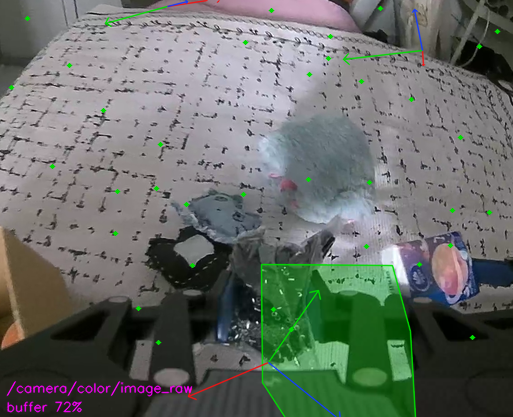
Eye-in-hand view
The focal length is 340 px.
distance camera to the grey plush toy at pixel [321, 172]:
9.4 in
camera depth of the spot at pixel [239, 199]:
11.3 in
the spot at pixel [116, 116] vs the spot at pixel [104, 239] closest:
The spot at pixel [104, 239]
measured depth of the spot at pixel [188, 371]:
2.5 in
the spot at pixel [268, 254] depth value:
5.8 in
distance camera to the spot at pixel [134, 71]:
14.6 in
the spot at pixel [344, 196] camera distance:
9.4 in
